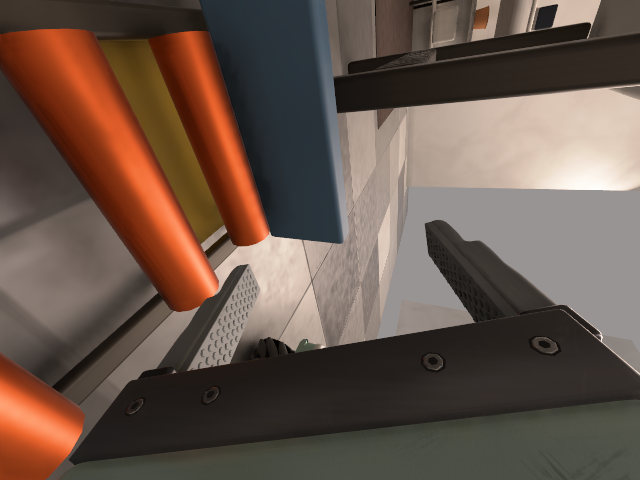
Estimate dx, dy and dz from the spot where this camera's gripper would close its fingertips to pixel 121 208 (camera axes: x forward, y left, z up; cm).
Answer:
(6.2, 17.1, 3.7)

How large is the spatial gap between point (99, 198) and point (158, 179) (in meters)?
0.045

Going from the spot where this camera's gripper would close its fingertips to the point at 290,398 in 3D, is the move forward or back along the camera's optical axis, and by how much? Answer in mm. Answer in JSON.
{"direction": "back", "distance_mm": 97}

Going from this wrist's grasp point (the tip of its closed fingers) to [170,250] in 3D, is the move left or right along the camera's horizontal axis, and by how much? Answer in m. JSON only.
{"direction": "left", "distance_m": 0.150}

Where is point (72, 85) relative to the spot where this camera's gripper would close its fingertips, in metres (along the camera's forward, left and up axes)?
(0.018, 0.170, 0.111)

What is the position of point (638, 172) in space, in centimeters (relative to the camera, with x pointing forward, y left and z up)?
(248.3, -301.8, 64.0)

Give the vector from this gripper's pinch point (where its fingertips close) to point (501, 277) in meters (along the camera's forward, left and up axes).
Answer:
(-0.065, -0.051, -0.001)

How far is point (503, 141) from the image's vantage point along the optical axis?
2730mm

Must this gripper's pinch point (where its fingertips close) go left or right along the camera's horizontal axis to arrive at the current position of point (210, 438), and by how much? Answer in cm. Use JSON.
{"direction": "left", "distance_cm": 3.1}

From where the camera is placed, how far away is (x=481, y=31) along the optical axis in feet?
7.624

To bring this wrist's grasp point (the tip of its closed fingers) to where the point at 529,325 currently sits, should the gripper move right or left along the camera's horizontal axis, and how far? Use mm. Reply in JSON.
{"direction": "right", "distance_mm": 34}

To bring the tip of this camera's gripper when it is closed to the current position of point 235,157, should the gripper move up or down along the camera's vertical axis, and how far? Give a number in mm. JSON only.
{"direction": "up", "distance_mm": 109}

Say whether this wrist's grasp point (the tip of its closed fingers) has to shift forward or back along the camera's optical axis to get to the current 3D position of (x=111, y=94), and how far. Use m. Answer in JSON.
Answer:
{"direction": "forward", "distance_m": 0.037}

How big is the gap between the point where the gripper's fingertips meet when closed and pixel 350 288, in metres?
1.187

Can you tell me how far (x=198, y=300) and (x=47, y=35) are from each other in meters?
0.229

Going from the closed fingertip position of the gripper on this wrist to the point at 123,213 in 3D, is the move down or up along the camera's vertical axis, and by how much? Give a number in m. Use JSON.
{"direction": "up", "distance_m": 0.033}

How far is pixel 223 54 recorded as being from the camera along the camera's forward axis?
0.316 meters

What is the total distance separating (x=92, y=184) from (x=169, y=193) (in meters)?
0.053

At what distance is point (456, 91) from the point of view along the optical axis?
1.123ft

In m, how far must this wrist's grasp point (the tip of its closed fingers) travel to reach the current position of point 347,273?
1.094
